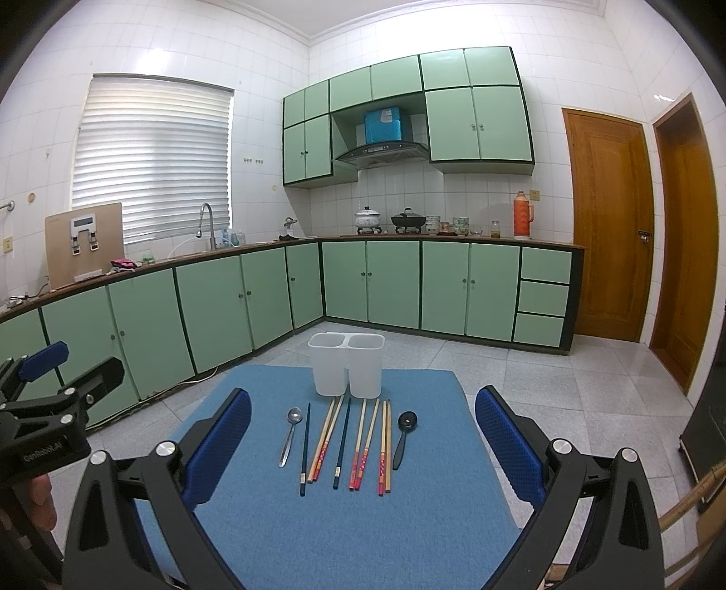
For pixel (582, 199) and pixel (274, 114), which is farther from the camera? pixel (274, 114)
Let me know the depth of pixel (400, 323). 2.24 m
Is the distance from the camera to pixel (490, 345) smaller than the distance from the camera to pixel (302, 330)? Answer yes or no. yes
